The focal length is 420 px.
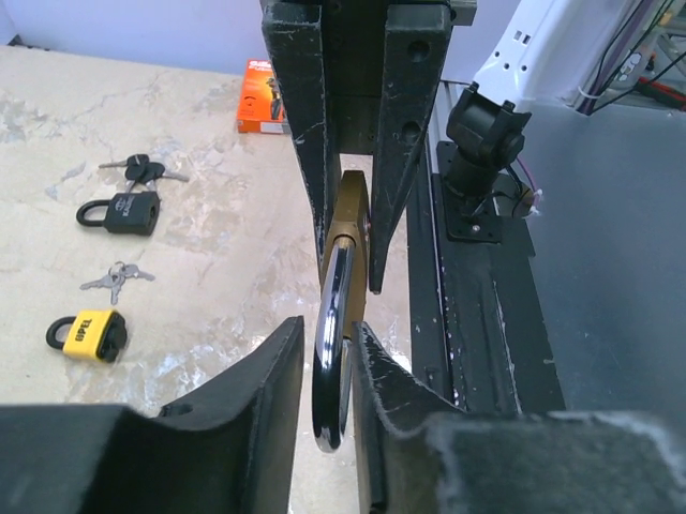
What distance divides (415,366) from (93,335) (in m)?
0.308

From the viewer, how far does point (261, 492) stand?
85 mm

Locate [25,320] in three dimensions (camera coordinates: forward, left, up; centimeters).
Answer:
(41.0, 32.2, -6.0)

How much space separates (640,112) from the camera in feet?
2.538

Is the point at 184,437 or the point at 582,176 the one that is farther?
the point at 582,176

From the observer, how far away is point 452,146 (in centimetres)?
64.0

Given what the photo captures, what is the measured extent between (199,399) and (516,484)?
2.50 inches

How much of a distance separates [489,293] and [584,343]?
0.370 ft

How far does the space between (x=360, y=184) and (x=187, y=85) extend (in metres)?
0.633

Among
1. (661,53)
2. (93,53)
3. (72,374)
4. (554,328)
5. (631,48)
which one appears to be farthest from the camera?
(661,53)

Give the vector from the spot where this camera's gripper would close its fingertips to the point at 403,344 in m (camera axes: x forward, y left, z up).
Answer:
(0.292, -0.065, -0.064)

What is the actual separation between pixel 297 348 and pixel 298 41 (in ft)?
0.347

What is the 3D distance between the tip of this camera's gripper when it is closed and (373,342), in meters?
0.033

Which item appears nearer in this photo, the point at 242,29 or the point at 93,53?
the point at 242,29

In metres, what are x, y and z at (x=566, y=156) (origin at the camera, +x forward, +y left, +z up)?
(0.662, -0.346, 0.165)

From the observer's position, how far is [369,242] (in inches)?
7.48

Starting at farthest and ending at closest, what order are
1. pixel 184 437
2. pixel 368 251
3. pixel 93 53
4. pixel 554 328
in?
pixel 93 53 > pixel 554 328 > pixel 368 251 > pixel 184 437

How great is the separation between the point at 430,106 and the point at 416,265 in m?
0.358

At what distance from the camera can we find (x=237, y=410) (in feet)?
0.235

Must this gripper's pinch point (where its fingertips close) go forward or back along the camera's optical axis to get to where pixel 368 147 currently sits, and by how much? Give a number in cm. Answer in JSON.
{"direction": "forward", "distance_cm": 3.2}

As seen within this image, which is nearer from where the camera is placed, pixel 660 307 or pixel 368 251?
pixel 368 251

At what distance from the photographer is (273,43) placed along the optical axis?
0.146 meters

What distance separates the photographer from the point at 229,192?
54.9cm

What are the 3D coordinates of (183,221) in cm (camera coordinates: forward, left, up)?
(51.1, 20.3, 4.8)

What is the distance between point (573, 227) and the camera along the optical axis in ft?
1.853

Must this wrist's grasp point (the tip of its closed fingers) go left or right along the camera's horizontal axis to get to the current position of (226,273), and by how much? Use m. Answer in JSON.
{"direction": "left", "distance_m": 0.130}

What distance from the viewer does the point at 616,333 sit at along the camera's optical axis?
1.529 ft
